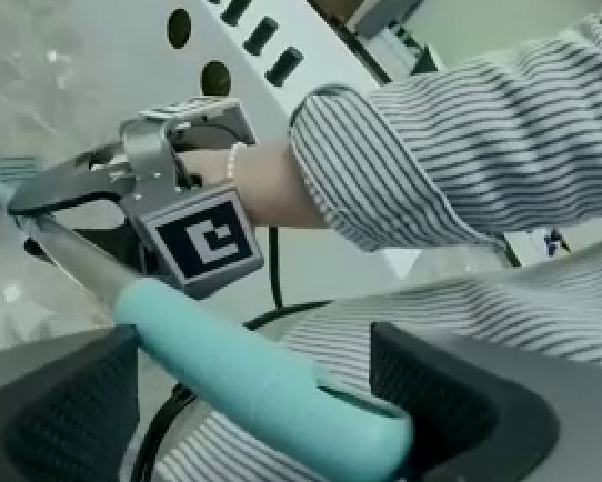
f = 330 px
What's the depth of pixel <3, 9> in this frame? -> 30.0 in.
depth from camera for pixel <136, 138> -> 7.7 in.
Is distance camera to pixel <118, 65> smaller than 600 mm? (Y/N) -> N.
